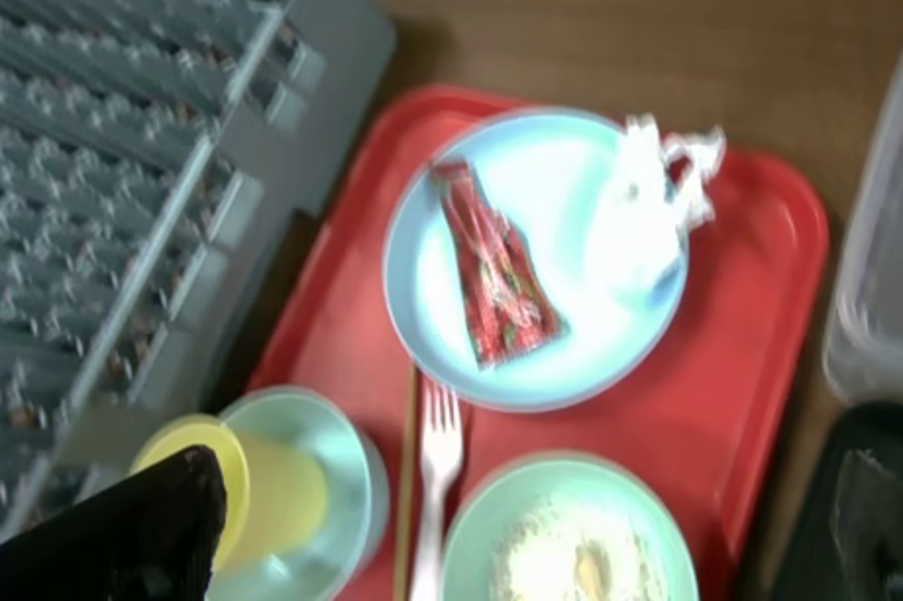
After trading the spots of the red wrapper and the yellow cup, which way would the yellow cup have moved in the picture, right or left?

right

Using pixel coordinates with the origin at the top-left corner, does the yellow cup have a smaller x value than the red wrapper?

yes

